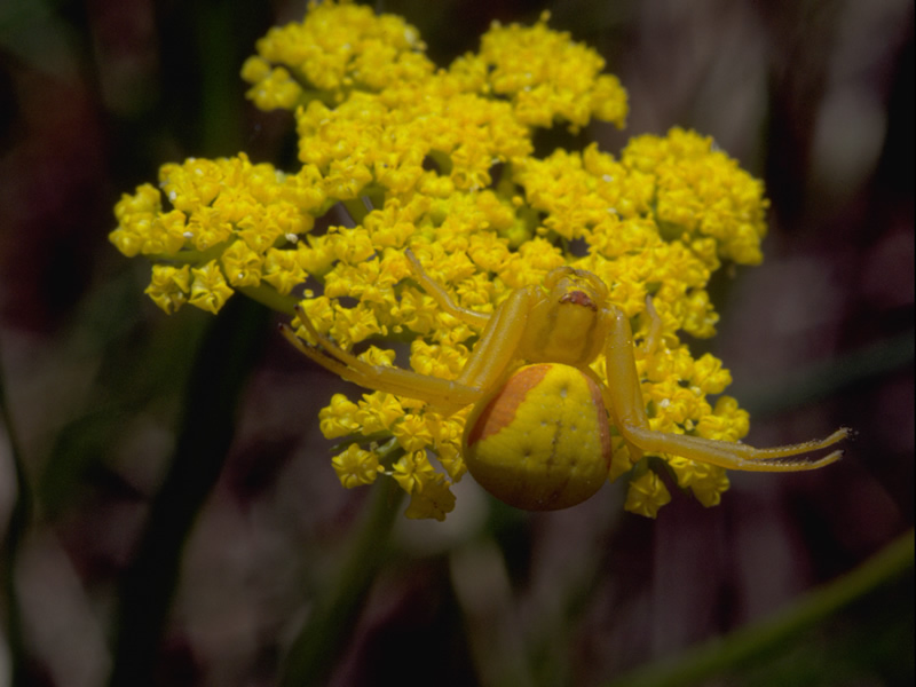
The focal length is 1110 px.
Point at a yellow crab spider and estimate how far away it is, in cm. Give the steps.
Location: (552, 393)
Endpoints: (282, 329), (831, 462)
Span in the image = √((831 − 282)² + (462 − 329)²) = 565 px
Physical span ≈ 2.1 cm
Depth = focal length × physical span / span in the image = 1110 × 2.1 / 565 = 4.1 cm
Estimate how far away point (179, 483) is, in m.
0.053
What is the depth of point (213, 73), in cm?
5.6
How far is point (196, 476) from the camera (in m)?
0.053
